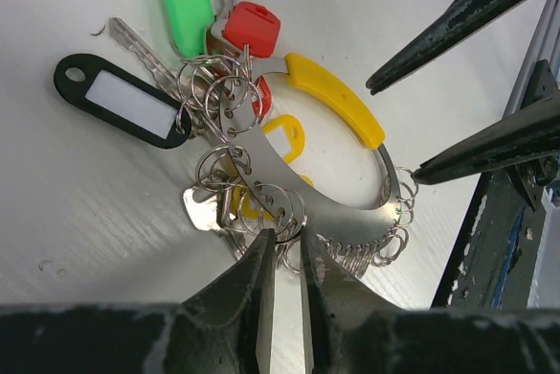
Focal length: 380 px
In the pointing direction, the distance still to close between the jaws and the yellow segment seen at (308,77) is 3.3 inches.
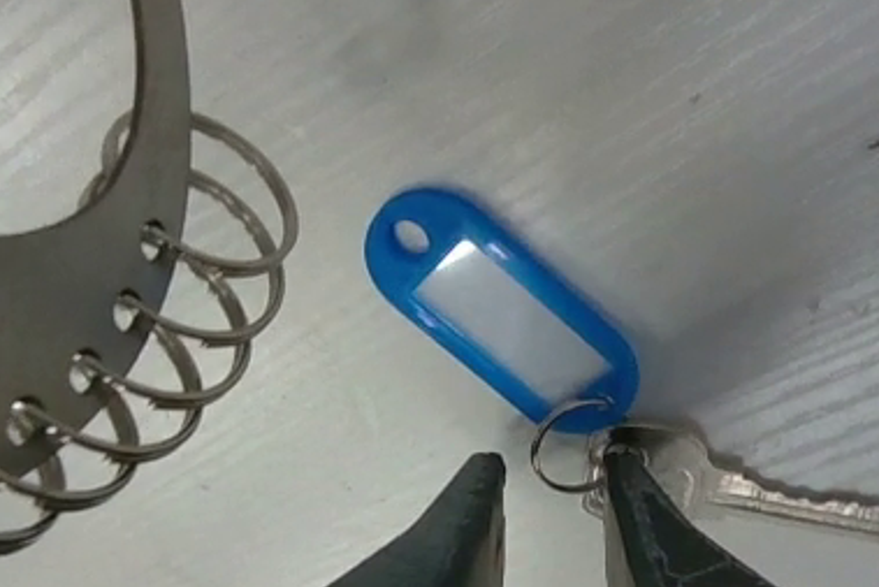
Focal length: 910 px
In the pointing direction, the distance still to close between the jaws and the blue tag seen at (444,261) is 0.6 inches.
